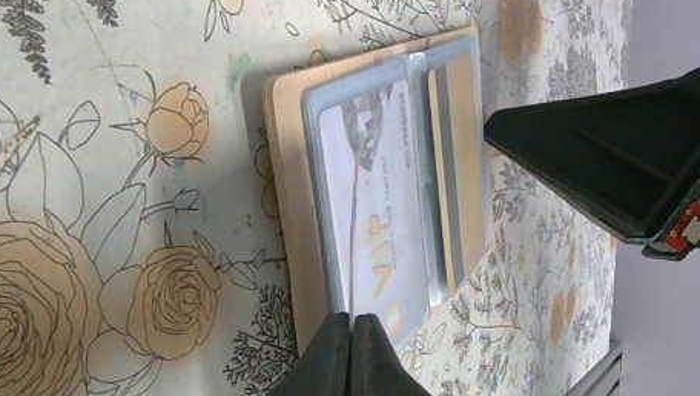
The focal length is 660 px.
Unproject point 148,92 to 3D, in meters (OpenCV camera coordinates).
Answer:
(-0.042, -0.022, 0.139)

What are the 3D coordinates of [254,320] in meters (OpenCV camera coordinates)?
(-0.025, 0.032, 0.171)

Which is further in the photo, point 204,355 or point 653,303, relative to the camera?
point 653,303

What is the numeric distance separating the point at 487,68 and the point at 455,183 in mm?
85

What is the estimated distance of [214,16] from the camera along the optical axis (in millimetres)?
155

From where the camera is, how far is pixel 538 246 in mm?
404

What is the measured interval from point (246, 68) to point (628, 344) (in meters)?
0.655

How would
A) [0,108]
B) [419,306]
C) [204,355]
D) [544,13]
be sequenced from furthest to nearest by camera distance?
[544,13] > [419,306] > [204,355] > [0,108]

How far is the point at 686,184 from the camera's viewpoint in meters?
0.254

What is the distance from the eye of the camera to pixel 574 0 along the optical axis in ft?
1.488

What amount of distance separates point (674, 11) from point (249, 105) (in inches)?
25.32

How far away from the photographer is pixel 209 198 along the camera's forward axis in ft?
0.512

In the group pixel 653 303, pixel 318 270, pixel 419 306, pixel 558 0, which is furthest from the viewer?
pixel 653 303

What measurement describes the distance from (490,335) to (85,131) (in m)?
0.256

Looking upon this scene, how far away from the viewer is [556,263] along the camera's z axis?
44.7 cm

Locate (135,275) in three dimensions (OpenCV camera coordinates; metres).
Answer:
(-0.045, 0.016, 0.137)

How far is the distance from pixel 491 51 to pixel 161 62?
0.679 feet

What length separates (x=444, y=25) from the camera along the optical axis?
267mm

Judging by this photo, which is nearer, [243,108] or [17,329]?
[17,329]

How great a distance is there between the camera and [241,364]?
0.548 feet

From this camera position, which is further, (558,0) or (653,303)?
(653,303)

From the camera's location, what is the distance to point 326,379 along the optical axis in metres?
0.100

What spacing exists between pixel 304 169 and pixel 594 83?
413 millimetres
